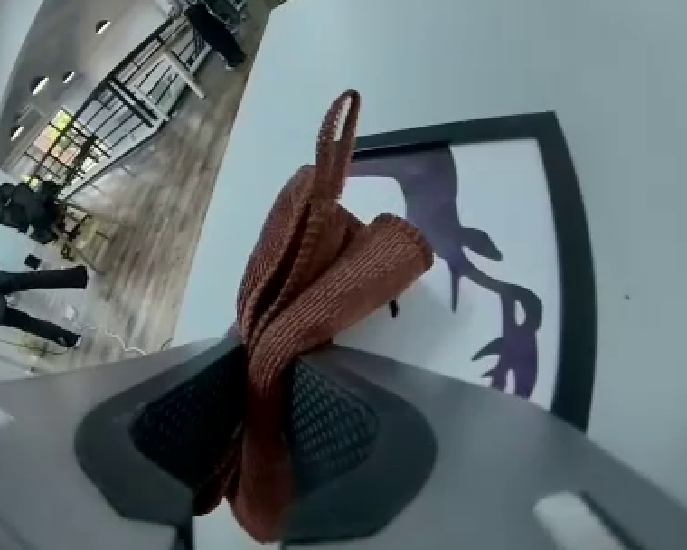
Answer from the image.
### What depth would a depth sensor at the camera report for the spot at pixel (217, 156)? [cm] Digits only.
169

### what depth is the spot at pixel (125, 210) at
[cm] Digits only.
200

### How far is the spot at pixel (373, 35) from me, looking through this camera? [cm] Digits only.
29

### Please tell me whether the spot at pixel (405, 64) or the spot at pixel (103, 272) is farther from the camera.
spot at pixel (103, 272)

### Tell me whether the spot at pixel (24, 187) is closer to the camera than the spot at pixel (29, 78).
Yes.

### Please estimate how far the spot at pixel (103, 272) lies from the spot at pixel (29, 78). [cm] Digits only.
503

### what's the real distance the spot at pixel (405, 64) to the spot at pixel (125, 210)
[cm] Digits only.
276

### need distance the spot at pixel (373, 35) to the spot at pixel (24, 187)
[cm] Digits only.
343

